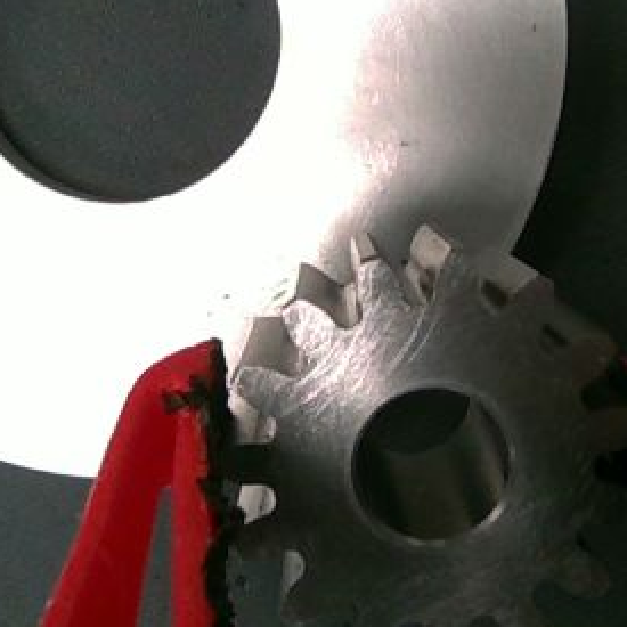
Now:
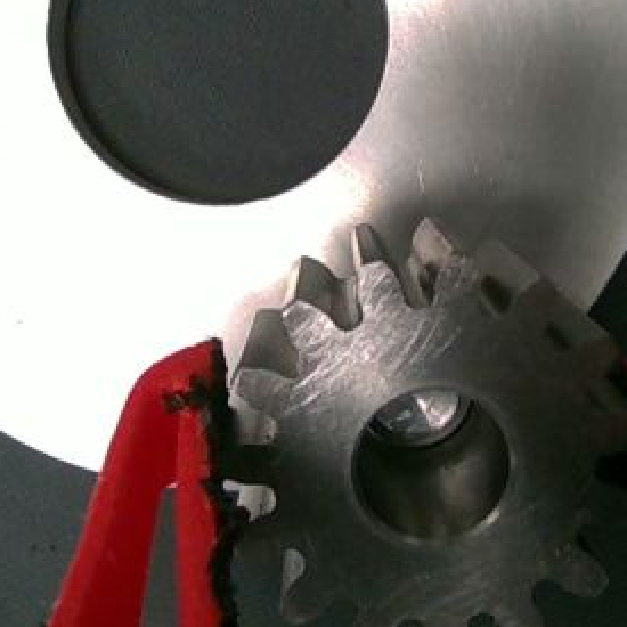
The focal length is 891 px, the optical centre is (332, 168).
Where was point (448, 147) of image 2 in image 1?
[342, 138]
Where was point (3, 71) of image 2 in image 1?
out of view
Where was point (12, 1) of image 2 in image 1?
out of view
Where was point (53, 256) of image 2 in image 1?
out of view
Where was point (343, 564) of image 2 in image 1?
on the gripper
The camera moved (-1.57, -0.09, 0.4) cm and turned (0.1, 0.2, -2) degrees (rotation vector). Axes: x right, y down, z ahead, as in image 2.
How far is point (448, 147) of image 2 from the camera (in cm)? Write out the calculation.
In image 1: (342, 138)
Lens distortion: small
Corrected for the turn = (342, 138) rotated by (-0.1, -0.2, 2) degrees = (340, 140)
Shift in x = 340 - 448 = -108 px
Pixels from centre = 340 - 332 = 8 px
Depth = (focal length · move right - pixels from centre · move ahead) / shift = (891 · (-1.57) - 8 · 0.4) / (-108) = (-1398.87 - 3.2) / (-108) = -1402.07 / (-108) = 13.0 cm
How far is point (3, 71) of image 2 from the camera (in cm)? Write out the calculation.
In image 1: out of view, so can't triangulate
Depth by eye ≈ 13.0 cm
